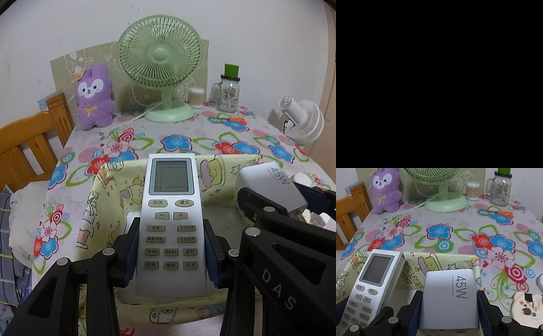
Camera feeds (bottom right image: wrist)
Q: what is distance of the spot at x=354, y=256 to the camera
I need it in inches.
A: 7.5 inches
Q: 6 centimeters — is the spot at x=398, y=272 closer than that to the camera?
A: no
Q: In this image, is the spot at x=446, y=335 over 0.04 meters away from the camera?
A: yes
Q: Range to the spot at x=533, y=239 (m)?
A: 0.334 meters
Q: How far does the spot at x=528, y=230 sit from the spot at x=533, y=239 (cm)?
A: 4.5 centimeters
